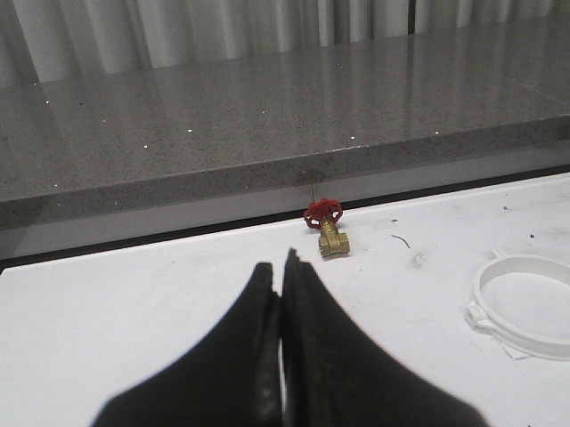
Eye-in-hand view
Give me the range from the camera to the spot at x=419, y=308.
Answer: 44.9 centimeters
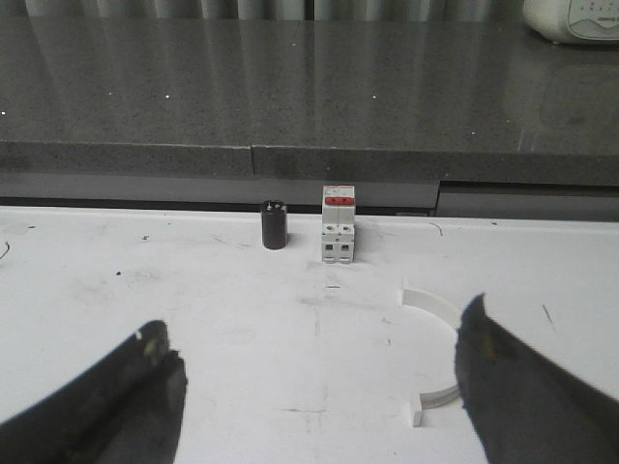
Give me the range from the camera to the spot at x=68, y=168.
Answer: 59.1 centimeters
